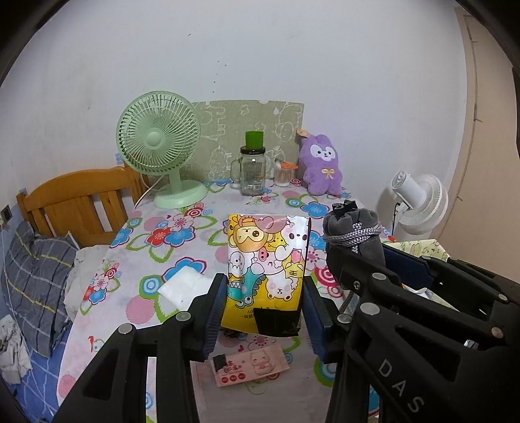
**Question:** Work out which of the yellow cartoon tissue pack at <266, 246> and the white cloth at <187, 284> is closer to the camera.
(A) the yellow cartoon tissue pack (B) the white cloth
**Answer:** (A)

**Question:** The yellow cartoon tissue pack at <266, 246> — how wide is it in reality?
(A) 70 mm (B) 42 mm
**Answer:** (B)

**Question:** For the cotton-swab jar at <284, 169> and the green fan at <159, 127>, whose distance to the camera is larger?
(A) the green fan (B) the cotton-swab jar
**Answer:** (B)

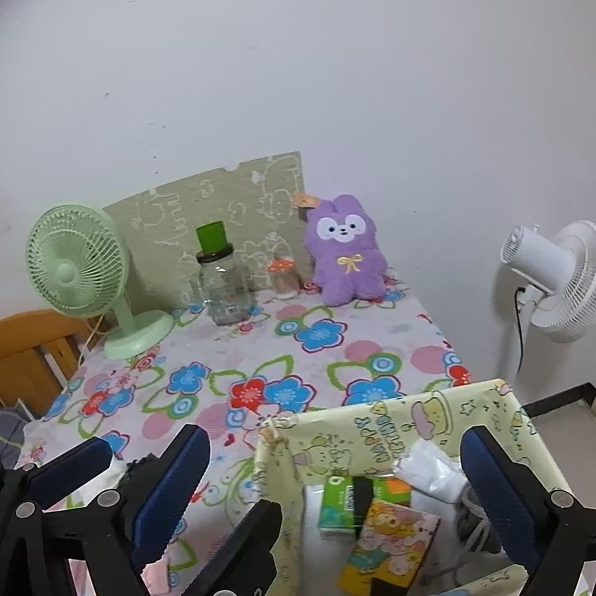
**Question:** The purple plush toy at <341, 231> — how wide is it in reality?
(A) 205 mm (B) 122 mm
**Answer:** (B)

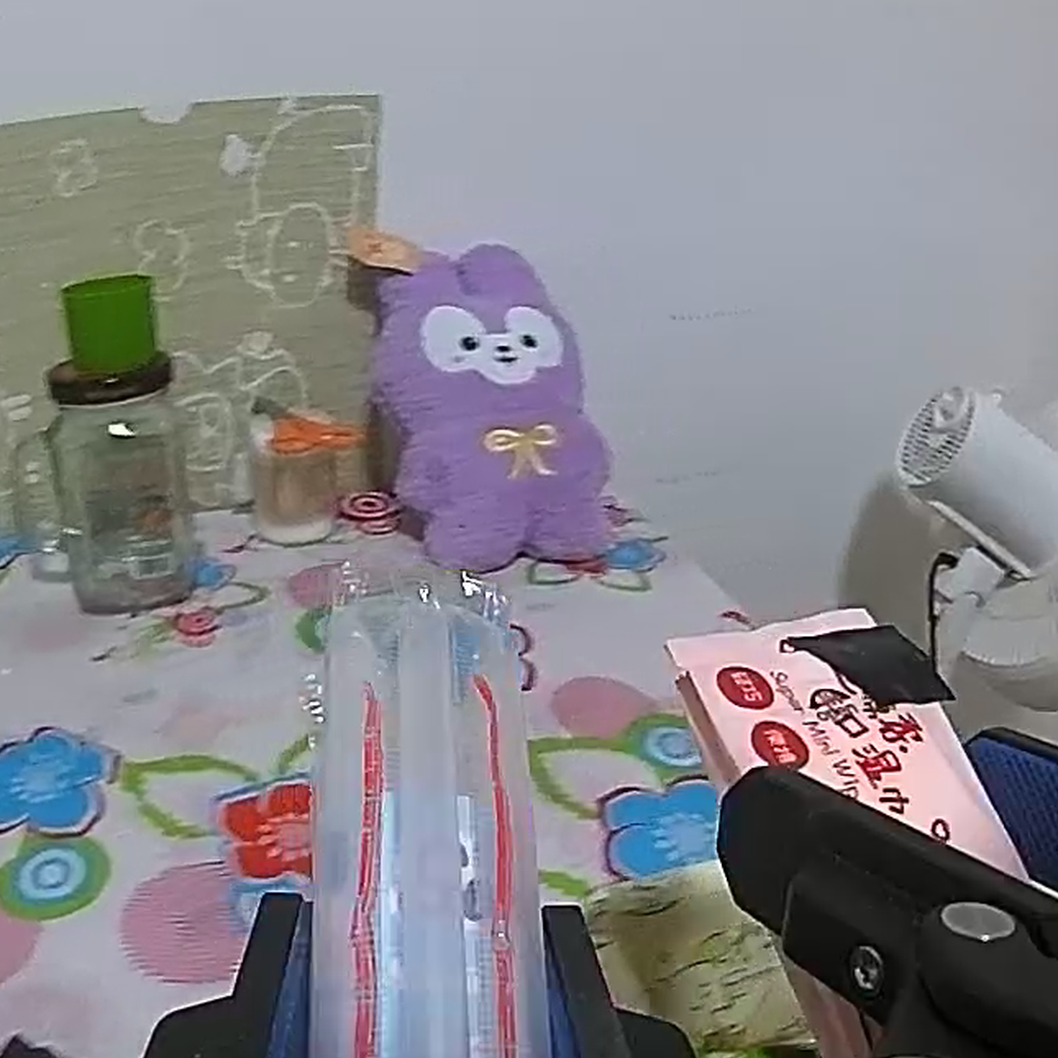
**Question:** The purple plush bunny at <478, 366> — how wide is it in reality?
(A) 174 mm (B) 117 mm
**Answer:** (B)

